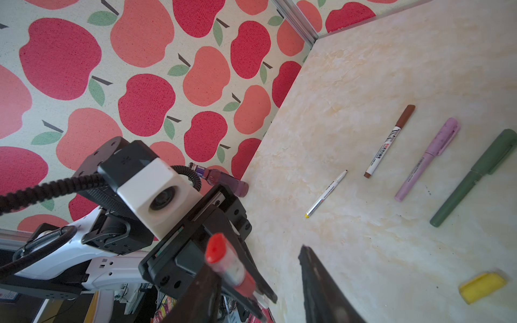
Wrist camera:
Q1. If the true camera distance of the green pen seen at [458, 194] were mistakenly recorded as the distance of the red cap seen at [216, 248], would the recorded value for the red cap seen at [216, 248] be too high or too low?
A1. Too high.

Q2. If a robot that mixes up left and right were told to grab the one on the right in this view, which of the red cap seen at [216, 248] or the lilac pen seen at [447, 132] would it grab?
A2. The red cap.

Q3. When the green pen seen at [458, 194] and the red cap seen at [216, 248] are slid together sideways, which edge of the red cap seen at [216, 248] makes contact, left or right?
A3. Right.

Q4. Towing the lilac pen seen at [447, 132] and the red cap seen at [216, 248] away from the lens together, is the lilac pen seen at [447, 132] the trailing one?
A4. No.

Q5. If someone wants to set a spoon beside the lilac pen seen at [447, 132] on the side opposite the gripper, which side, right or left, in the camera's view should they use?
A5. Right.

